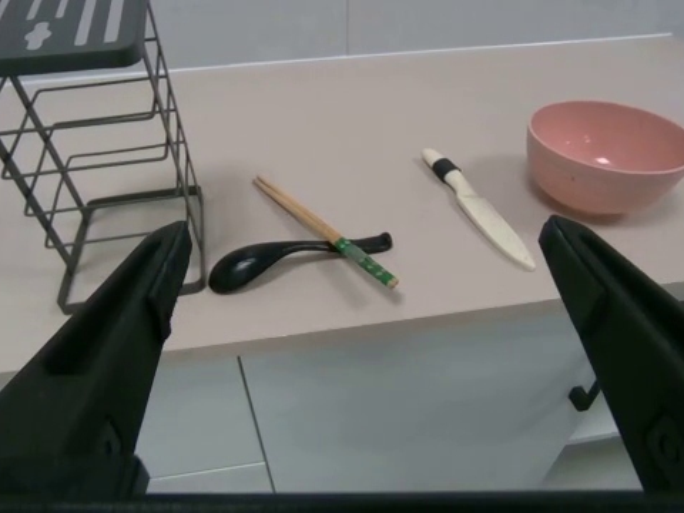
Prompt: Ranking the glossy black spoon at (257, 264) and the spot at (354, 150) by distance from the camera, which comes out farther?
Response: the spot at (354, 150)

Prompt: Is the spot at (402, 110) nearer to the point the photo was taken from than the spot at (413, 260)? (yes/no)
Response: no

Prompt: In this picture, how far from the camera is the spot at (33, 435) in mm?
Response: 66 millimetres

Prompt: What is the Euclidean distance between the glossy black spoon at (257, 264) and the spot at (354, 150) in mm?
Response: 243 millimetres

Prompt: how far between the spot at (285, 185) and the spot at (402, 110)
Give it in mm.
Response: 238 millimetres

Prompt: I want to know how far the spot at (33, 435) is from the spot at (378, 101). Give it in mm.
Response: 664 millimetres

